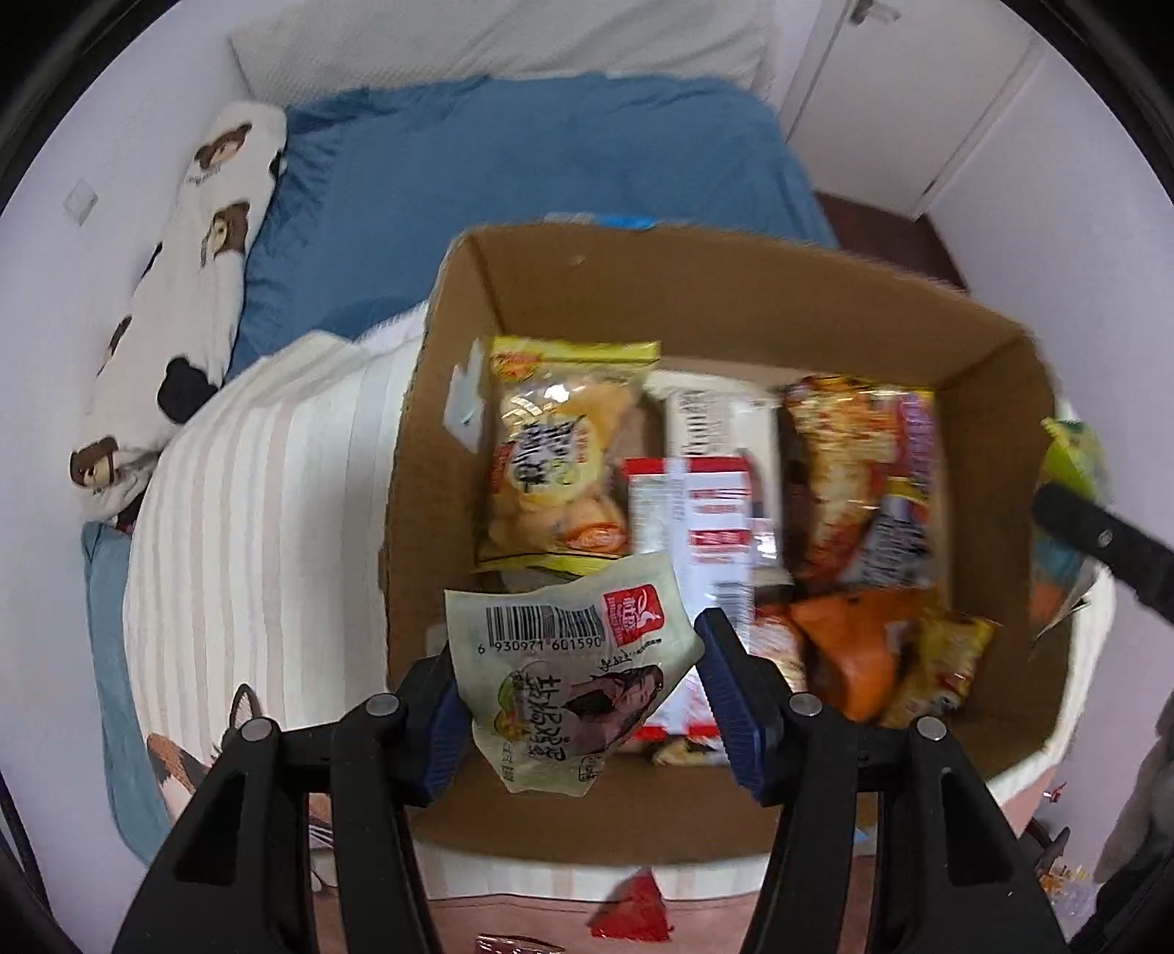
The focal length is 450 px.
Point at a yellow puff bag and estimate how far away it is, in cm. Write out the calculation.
Position in the image: (569, 398)
Edge pixels: (561, 570), (575, 343)
Size in pixels = sqrt((575 - 561)^2 + (570 - 343)^2) = 227 px
Physical size: about 11.6 cm
Distance from the camera = focal length * physical size / size in pixels = 450 * 11.6 / 227 = 23.0 cm
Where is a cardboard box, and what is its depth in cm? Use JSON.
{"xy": [715, 296], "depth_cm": 19.8}
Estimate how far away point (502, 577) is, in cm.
22.2
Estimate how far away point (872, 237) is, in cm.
138.3
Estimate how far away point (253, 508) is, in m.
0.22
